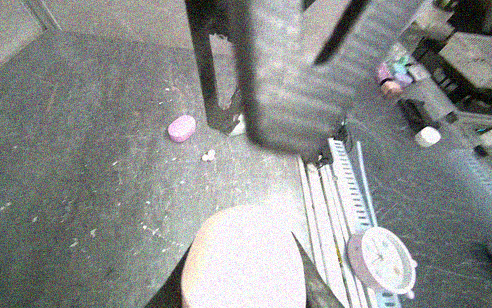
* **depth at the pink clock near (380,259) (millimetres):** 276
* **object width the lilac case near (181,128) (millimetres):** 61
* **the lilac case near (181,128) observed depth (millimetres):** 357
